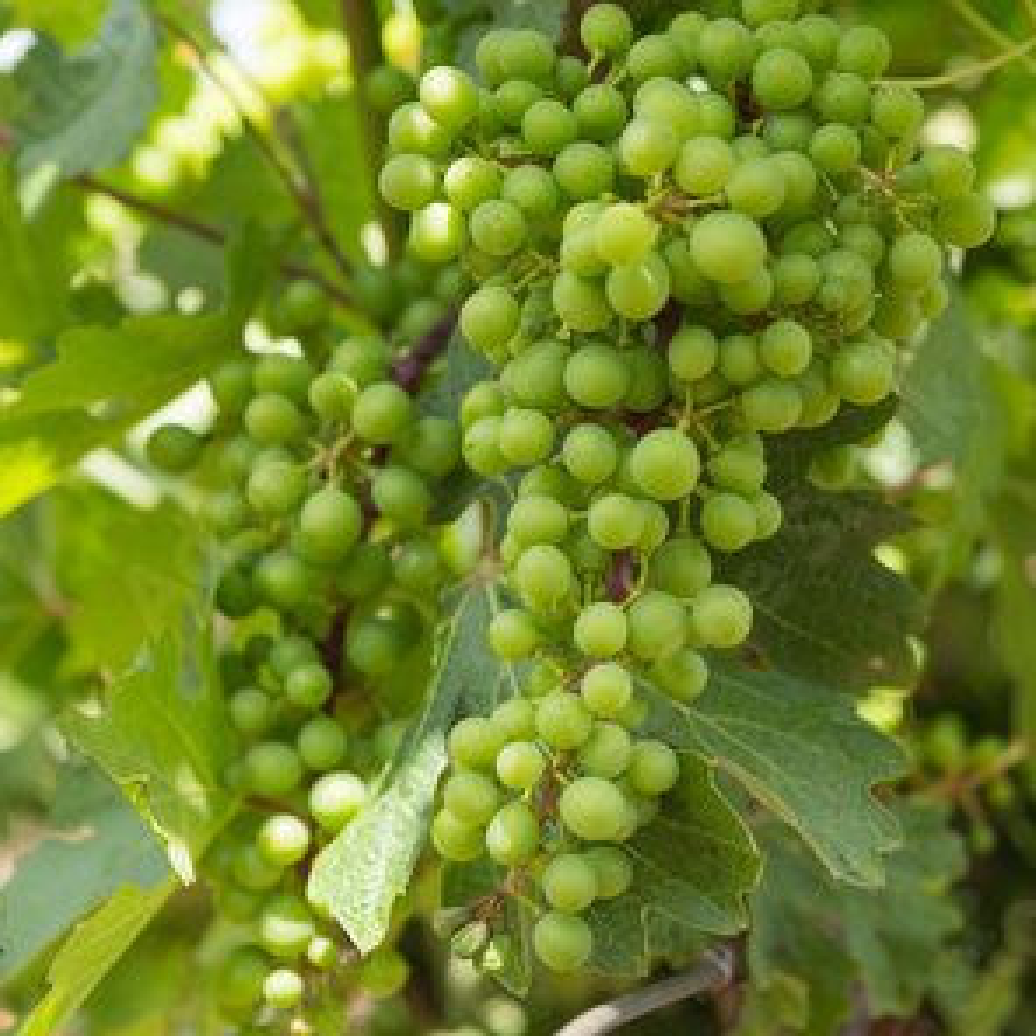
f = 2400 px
What depth would a depth sensor at the camera report for the green vine leaf at (411, 778)? approx. 414 mm
